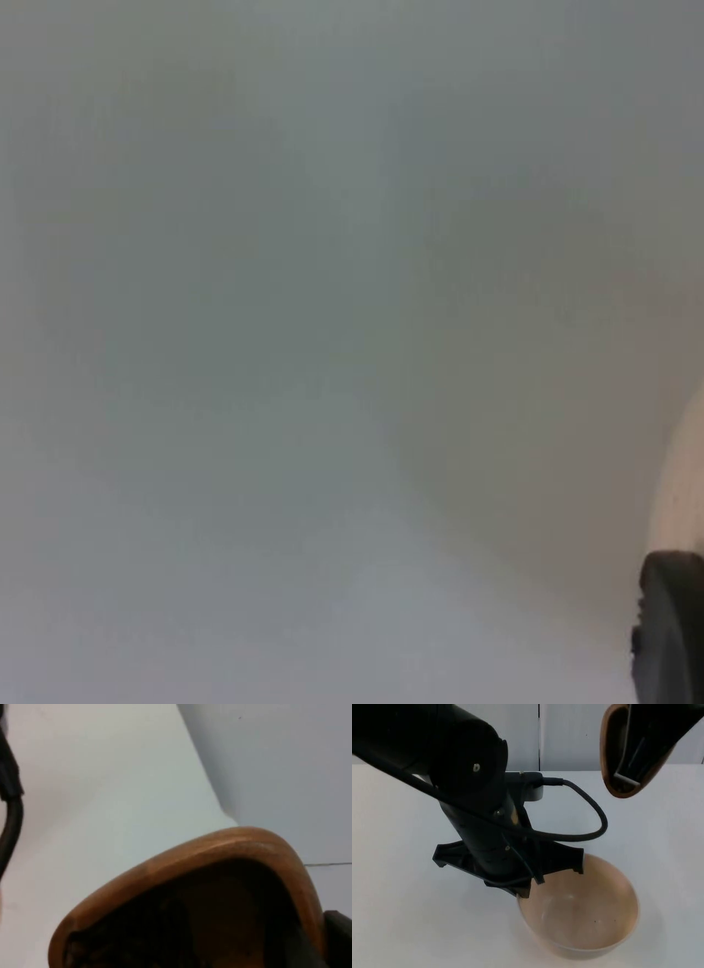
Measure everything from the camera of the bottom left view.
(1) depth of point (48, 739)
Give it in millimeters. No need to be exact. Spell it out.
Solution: Three hundred seventy-three millimetres
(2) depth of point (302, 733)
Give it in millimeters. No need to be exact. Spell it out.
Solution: Four hundred eighty-six millimetres
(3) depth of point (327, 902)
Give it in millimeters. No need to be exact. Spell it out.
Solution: Six hundred forty-eight millimetres
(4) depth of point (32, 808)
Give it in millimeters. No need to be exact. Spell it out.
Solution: Three hundred fifty-two millimetres
